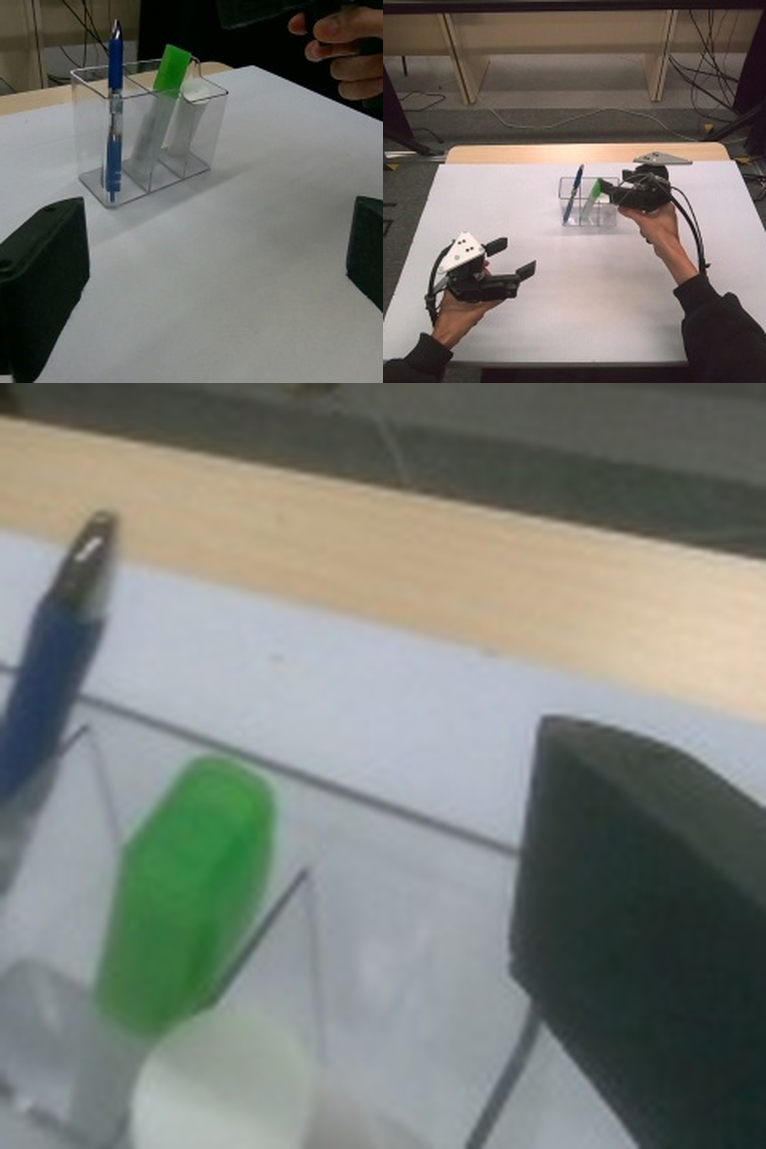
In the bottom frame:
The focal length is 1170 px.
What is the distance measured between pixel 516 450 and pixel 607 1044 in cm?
165.0

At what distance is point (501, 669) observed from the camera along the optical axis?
349 mm

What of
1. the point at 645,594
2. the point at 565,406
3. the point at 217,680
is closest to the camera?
the point at 217,680

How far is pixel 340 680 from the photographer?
1.134 ft

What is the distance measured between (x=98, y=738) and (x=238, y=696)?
0.147 m

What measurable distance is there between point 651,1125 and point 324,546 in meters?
0.353

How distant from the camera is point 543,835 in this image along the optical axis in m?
0.105

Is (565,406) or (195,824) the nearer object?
(195,824)

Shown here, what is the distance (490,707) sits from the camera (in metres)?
0.338

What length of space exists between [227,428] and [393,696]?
4.867ft

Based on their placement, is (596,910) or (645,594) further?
(645,594)

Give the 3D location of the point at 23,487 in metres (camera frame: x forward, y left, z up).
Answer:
(0.458, 0.146, 0.115)

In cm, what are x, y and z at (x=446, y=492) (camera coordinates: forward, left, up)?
(160.1, -7.8, 36.4)

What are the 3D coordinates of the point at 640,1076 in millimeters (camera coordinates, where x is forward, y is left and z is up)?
(93, -18, -23)

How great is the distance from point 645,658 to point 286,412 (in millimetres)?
1477

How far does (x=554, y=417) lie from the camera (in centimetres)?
173.2

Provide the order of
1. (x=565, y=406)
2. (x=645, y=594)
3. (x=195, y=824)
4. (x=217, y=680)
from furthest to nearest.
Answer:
(x=565, y=406) > (x=645, y=594) > (x=217, y=680) > (x=195, y=824)

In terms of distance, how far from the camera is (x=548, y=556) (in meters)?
0.419

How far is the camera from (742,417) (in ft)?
5.639

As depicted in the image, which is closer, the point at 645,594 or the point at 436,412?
the point at 645,594

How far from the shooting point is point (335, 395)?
1.785m

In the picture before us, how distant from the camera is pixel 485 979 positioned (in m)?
0.186
